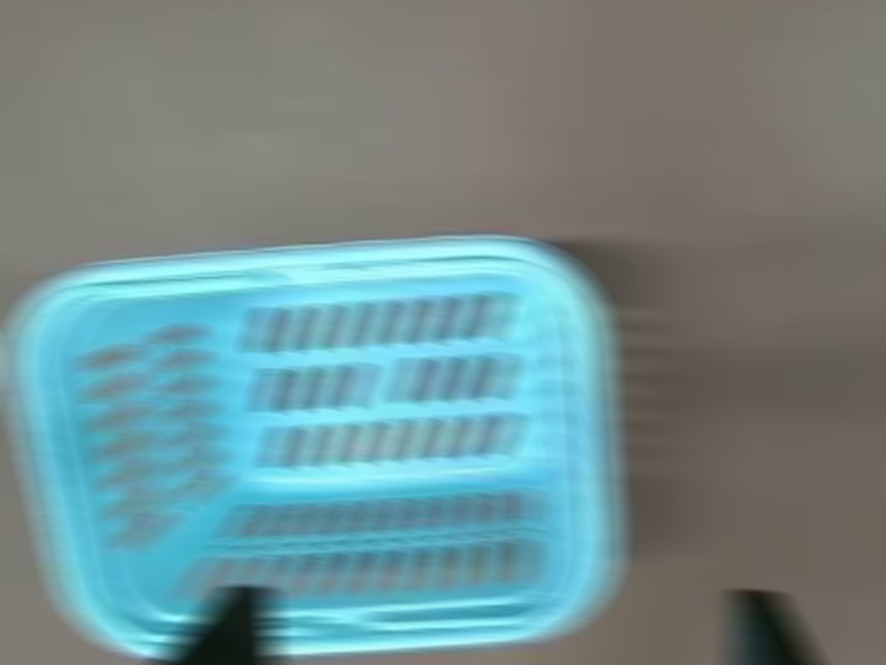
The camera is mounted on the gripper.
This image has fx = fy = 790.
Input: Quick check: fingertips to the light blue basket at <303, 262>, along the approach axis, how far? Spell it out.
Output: twenty-seven centimetres
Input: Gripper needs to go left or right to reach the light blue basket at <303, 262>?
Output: left
